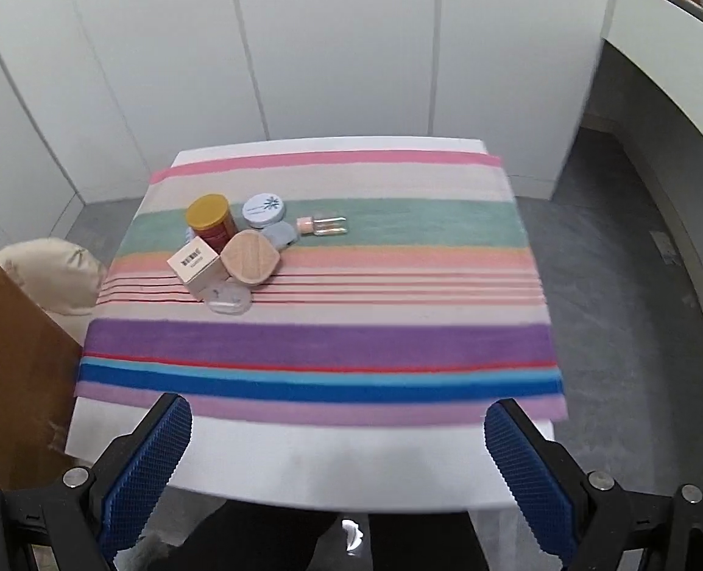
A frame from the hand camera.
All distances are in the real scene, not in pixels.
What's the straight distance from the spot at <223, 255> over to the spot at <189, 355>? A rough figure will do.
roughly 118 mm

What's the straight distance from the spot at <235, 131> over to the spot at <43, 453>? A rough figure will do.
roughly 953 mm

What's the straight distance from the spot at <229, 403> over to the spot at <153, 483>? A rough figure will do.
roughly 290 mm

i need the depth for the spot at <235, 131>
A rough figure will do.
Maybe 994 mm.

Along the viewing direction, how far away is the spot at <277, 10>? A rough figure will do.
That's 685 mm.

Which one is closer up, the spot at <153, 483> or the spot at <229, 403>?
That's the spot at <153, 483>.

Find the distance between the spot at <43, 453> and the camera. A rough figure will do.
I'd estimate 291 mm.

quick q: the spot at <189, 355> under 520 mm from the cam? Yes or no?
Yes.

